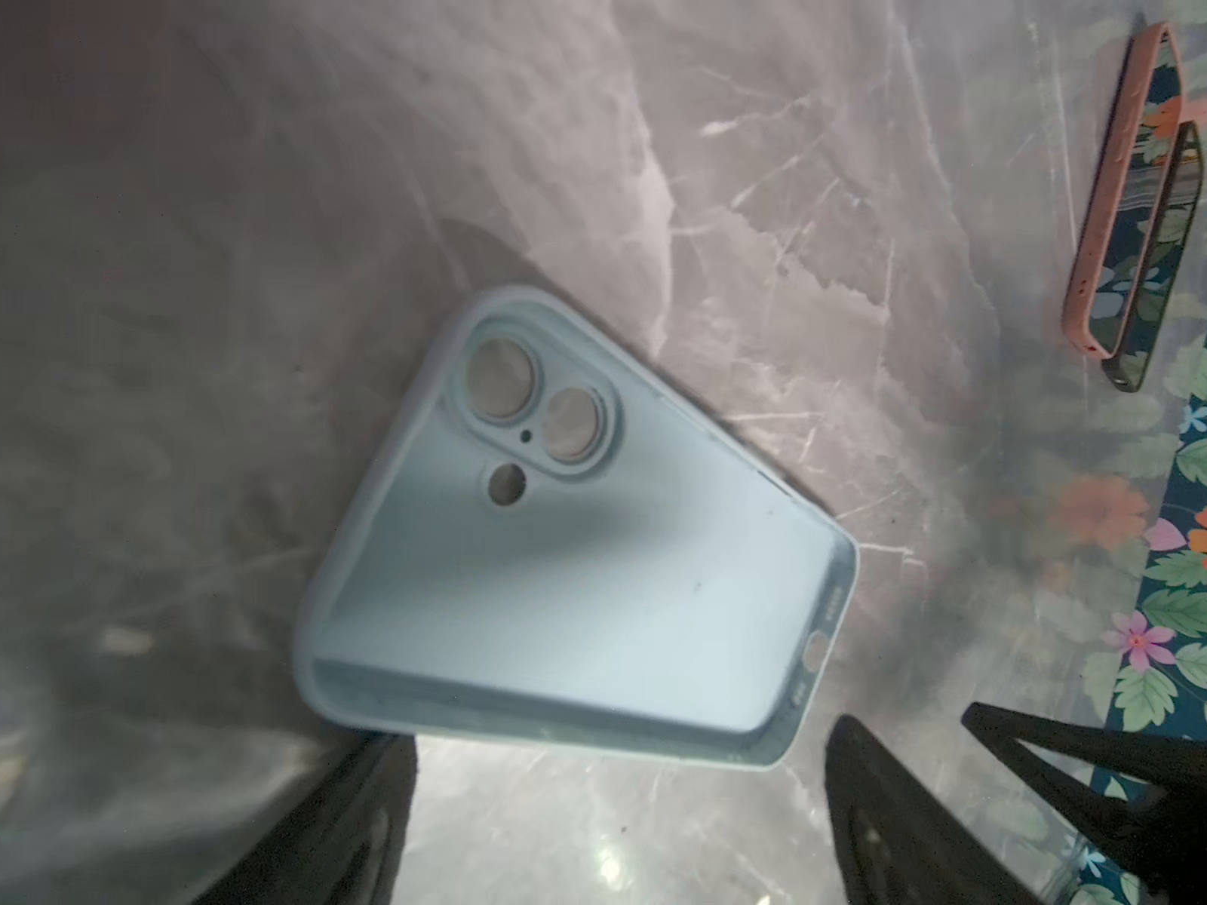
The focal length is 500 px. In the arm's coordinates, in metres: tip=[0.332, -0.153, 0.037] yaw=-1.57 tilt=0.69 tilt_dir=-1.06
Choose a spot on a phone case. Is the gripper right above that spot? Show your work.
Phone case: pixel (621, 611)
Spot straight below the gripper: (554, 683)
Error right in the picture ≈ 0.018 m
Error up in the picture ≈ 0.011 m
Picture right, in the arm's axes = (cos(yaw), sin(yaw)) = (cos(-1.57), sin(-1.57)) = (0.001, -1.000)
Picture up, in the arm's axes = (-sin(yaw), cos(yaw)) = (1.000, 0.001)
Move = error right × picture right + error up × picture up = 0.018 × (0.001, -1.000) + 0.011 × (1.000, 0.001) = (0.011, -0.018) m
Goal = tip + move = (0.332, -0.153) + (0.011, -0.018) = (0.343, -0.171) m
Length of the move = √(0.011² + (-0.018)²) = 0.021 m
Lined up (within 0.02 m)? 0.021 ≥ 0.02, so no
